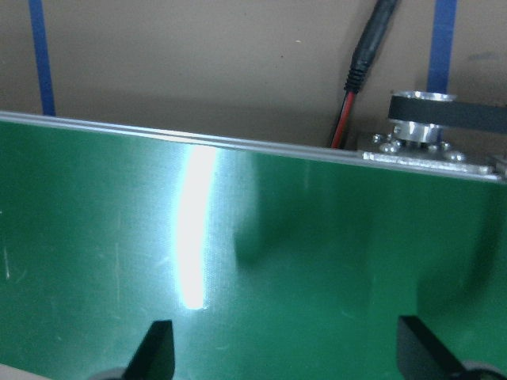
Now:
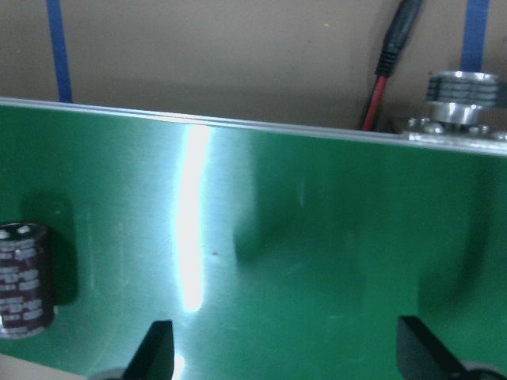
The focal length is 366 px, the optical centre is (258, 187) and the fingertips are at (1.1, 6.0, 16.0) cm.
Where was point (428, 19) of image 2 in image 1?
[396, 37]
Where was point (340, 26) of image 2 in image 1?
[311, 42]
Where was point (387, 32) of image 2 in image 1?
[356, 49]
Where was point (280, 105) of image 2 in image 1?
[253, 118]
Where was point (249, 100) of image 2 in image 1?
[223, 113]
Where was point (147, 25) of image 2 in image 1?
[128, 39]
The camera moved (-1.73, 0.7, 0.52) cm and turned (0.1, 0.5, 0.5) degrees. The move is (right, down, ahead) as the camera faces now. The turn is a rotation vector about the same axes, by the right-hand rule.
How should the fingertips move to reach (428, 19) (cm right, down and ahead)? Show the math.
Match in image 1: (396, 37)
Lens distortion: small
Corrected for the turn = (396, 37) rotated by (-0.1, -0.5, -0.5) degrees = (391, 37)
Shift in x = 391 - 428 = -37 px
Pixels from centre = 391 - 258 = 133 px
Depth = (focal length * move right - pixels from centre * move ahead) / shift = (366 * (-1.73) - 133 * 0.52) / (-37) = (-633.18 - 69.16) / (-37) = -702.34 / (-37) = 19.0 cm
Right of the camera = (x - centre x) * depth / focal length = (428 - 258) * 19.0 / 366 = 8.8 cm
Down from the camera = (y - centre y) * depth / focal length = (19 - 187) * 19.0 / 366 = -8.7 cm
From the fingertips = (right, down, depth) - fingertips = (8.8, -8.7, 19.0) - (1.1, 6.0, 16.0) = (7.7, -14.7, 3.0) cm
Between the fingers? no
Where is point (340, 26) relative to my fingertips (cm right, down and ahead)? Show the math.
Match in image 1: (311, 42)
Lens distortion: small
Corrected for the turn = (311, 42) rotated by (-0.1, -0.5, -0.5) degrees = (306, 42)
Shift in x = 306 - 340 = -34 px
Pixels from centre = 306 - 258 = 48 px
Depth = (focal length * move right - pixels from centre * move ahead) / shift = (366 * (-1.73) - 48 * 0.52) / (-34) = (-633.18 - 24.96) / (-34) = -658.14 / (-34) = 19.4 cm
Right of the camera = (x - centre x) * depth / focal length = (340 - 258) * 19.4 / 366 = 4.3 cm
Down from the camera = (y - centre y) * depth / focal length = (26 - 187) * 19.4 / 366 = -8.5 cm
From the fingertips = (right, down, depth) - fingertips = (4.3, -8.5, 19.4) - (1.1, 6.0, 16.0) = (3.2, -14.5, 3.4) cm
Between the fingers? no
